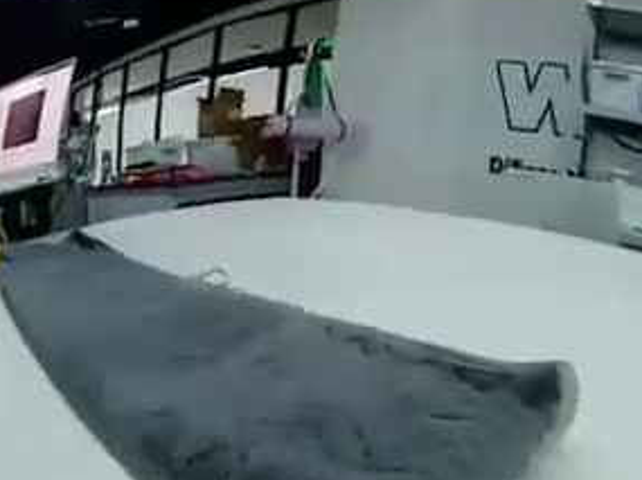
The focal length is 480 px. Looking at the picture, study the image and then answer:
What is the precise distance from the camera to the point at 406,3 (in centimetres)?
282.4

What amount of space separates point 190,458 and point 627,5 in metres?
2.412

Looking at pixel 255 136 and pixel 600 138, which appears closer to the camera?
pixel 600 138

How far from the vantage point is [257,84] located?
14.376 ft

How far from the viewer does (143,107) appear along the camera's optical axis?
5.586 metres

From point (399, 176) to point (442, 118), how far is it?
1.507 feet

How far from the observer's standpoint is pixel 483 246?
77.1 centimetres

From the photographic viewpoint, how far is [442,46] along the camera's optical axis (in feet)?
9.024

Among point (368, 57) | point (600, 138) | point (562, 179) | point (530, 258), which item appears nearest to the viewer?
point (530, 258)

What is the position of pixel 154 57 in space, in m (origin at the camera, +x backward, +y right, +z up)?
(-5.408, -2.179, 2.354)

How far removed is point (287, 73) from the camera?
4144 millimetres

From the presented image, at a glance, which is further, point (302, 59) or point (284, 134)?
point (302, 59)

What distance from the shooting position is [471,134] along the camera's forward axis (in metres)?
2.740

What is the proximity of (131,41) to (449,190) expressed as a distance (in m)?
4.723

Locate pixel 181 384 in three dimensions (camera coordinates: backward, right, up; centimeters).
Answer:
(-22.3, -7.2, -6.7)

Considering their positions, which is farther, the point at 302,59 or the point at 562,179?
the point at 302,59

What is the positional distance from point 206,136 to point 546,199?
7.795 ft

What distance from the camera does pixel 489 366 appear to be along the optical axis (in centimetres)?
22.3

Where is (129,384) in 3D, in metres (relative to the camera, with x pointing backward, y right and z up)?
(-0.225, -0.103, -0.067)

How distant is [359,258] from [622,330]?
0.341 metres

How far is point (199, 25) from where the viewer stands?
4.780 meters

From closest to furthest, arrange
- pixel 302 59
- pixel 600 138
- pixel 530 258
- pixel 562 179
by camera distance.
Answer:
pixel 530 258, pixel 562 179, pixel 600 138, pixel 302 59

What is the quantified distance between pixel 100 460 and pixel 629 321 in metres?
0.466
